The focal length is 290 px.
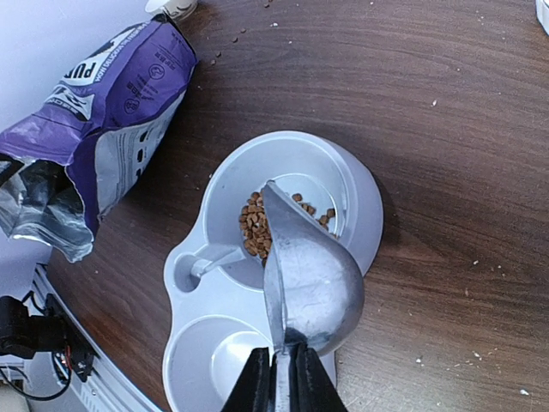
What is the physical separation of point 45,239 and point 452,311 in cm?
38.9

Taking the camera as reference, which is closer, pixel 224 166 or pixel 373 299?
pixel 373 299

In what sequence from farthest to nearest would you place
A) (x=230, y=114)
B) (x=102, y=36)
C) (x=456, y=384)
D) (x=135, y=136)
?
1. (x=102, y=36)
2. (x=230, y=114)
3. (x=135, y=136)
4. (x=456, y=384)

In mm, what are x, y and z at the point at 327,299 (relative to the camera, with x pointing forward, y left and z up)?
(94, -16, -32)

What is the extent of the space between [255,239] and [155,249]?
0.151m

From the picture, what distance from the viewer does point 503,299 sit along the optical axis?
174mm

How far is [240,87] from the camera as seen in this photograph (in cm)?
34.9

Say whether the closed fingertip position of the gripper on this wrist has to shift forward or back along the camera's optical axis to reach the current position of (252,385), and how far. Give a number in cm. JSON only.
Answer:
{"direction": "back", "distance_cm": 2.6}

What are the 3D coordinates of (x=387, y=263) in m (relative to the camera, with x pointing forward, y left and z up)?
(0.224, -0.089, -0.048)

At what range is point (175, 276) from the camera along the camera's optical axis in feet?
0.816

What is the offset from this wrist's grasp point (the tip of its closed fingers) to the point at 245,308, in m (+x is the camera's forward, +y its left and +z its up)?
(0.117, 0.026, -0.024)

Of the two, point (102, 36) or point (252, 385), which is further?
point (102, 36)

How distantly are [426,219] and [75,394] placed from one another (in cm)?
57.8

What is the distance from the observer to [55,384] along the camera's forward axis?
14.48 inches

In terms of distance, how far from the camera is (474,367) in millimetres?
169

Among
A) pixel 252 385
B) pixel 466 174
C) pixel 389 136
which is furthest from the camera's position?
pixel 389 136

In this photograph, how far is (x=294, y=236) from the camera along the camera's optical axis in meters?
0.106

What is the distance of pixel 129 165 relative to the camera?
295mm

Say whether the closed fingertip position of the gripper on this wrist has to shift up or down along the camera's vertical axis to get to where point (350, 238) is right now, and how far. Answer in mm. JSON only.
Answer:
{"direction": "up", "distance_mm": 31}

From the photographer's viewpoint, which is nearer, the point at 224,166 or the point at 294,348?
the point at 294,348

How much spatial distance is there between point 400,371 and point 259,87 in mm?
333

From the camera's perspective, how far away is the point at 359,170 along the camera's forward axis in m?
0.223

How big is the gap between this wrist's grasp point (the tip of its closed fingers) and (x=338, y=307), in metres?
0.027

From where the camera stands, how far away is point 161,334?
29.9 cm

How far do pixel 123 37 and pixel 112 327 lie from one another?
388mm

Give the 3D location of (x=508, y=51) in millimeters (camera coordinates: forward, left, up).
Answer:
(216, -249, 166)

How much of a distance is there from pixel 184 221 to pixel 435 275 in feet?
0.872
